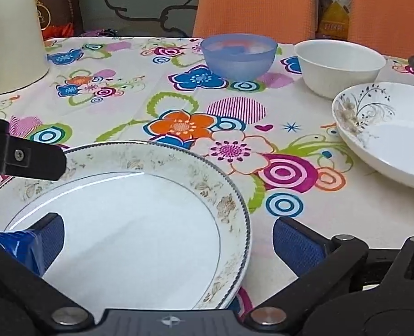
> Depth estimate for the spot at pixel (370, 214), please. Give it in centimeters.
Approx. 22.9cm
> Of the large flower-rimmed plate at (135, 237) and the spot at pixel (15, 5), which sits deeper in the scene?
The spot at pixel (15, 5)
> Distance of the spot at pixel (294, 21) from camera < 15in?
No
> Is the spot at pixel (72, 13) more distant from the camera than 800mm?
Yes
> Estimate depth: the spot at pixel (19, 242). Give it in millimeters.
Approx. 94mm
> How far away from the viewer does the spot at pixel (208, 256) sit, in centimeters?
Approx. 17.8cm
